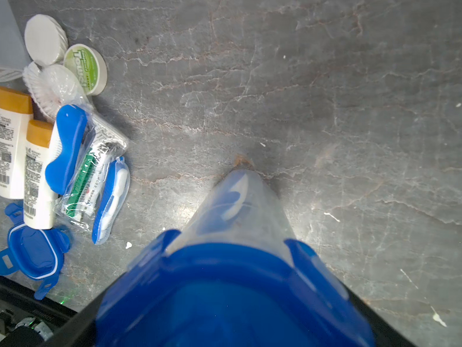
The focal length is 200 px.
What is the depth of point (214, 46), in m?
0.18
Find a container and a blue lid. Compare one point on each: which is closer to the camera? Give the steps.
Container: at (13, 103), depth ≈ 21.4 cm
Blue lid: at (33, 254), depth ≈ 28.2 cm
Compare the depths: 21.4 < 28.2
Answer: container
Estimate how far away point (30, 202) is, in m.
0.23
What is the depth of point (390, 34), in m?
0.15
